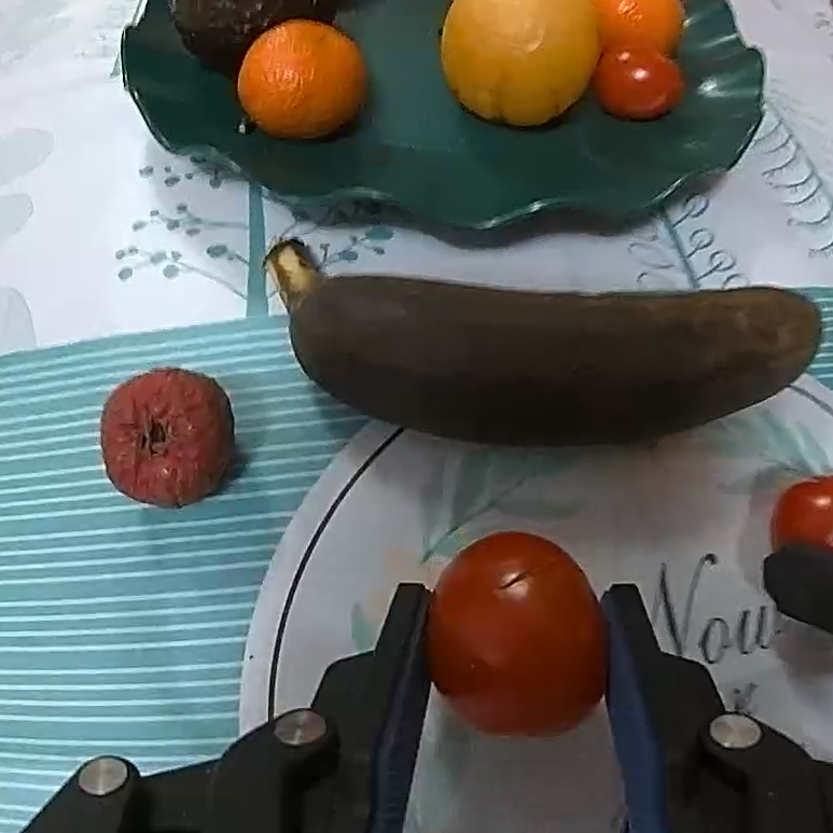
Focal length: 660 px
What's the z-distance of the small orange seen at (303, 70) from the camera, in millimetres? about 162mm
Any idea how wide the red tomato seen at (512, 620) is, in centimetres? about 3.1cm
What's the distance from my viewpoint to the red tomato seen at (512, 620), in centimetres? about 10.5cm
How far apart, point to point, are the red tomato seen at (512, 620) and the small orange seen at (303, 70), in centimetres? about 15.7cm
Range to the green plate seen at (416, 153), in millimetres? about 193mm
